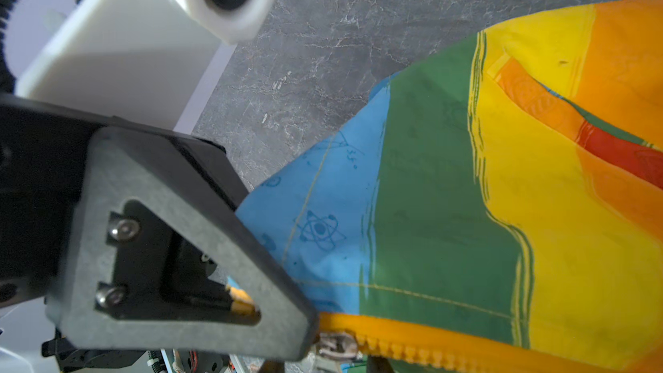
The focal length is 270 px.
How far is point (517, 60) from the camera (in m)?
0.158
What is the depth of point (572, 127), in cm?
15.2
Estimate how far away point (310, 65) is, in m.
0.355
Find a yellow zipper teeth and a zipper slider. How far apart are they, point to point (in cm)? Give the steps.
Yellow zipper teeth: at (388, 338), depth ≈ 7.7 cm
Zipper slider: at (334, 348), depth ≈ 7.9 cm
Gap in the image plane ≈ 1.6 cm
Depth gap = 7.9 − 7.7 = 0.2 cm
Straight-line distance = √(gap in the image plane² + depth gap²) = √(1.6² + 0.2²) = 1.6 cm
